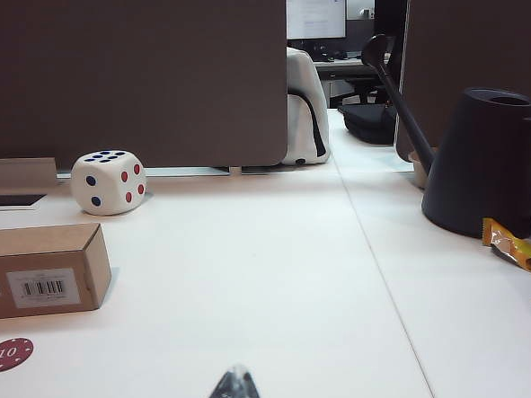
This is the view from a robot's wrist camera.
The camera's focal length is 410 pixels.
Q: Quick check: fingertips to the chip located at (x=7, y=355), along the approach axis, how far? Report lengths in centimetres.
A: Roughly 16.8 centimetres.
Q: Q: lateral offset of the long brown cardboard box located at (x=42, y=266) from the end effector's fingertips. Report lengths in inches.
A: Roughly 8.4 inches to the left for the long brown cardboard box located at (x=42, y=266).
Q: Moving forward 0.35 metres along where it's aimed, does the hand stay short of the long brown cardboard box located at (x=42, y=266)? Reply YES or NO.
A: NO
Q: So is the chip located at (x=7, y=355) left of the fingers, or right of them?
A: Left!
